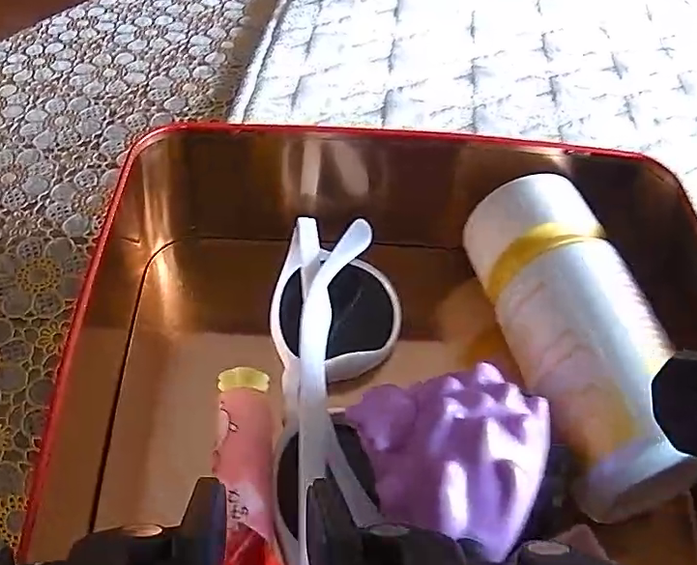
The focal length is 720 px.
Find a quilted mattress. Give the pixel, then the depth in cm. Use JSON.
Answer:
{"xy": [515, 67], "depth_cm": 37.8}

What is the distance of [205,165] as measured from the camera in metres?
0.232

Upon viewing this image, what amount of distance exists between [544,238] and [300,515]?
111 millimetres

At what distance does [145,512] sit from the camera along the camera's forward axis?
0.198 m

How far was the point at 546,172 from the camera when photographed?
0.778ft

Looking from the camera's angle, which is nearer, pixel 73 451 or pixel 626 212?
pixel 73 451

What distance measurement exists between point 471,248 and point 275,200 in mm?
68

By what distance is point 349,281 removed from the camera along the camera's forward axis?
0.786 ft

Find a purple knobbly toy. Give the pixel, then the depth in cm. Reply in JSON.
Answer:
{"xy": [452, 443], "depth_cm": 16.4}

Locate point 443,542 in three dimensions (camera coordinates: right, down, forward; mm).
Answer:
(14, 37, 100)

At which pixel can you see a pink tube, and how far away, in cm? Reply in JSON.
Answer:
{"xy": [242, 443], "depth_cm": 19.2}

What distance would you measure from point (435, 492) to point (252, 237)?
12.7 cm

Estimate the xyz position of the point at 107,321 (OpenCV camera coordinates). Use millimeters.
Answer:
(-69, 11, 199)

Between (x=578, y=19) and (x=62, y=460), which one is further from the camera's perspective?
(x=578, y=19)

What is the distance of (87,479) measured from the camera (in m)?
0.184

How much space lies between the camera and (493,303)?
0.754ft

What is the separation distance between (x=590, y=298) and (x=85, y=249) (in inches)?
7.53

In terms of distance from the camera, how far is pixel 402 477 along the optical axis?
0.167 meters

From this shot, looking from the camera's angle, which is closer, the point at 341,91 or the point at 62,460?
the point at 62,460

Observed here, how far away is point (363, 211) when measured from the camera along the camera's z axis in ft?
0.826

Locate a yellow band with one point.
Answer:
[536,246]
